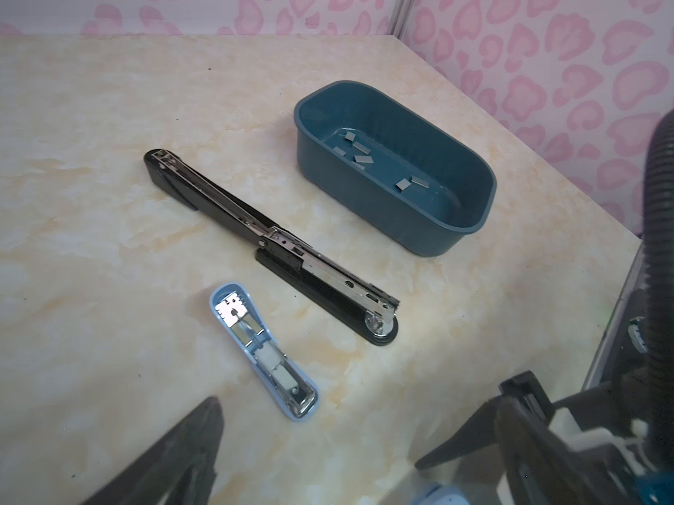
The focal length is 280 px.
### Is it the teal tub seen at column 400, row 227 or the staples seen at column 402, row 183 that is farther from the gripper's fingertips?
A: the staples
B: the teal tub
A: the staples

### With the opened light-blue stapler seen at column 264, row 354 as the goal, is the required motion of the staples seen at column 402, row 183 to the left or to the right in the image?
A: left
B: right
A: left

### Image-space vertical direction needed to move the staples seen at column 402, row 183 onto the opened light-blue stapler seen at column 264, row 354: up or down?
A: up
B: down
B: down

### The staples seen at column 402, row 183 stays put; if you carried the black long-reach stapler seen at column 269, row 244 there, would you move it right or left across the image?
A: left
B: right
B: right

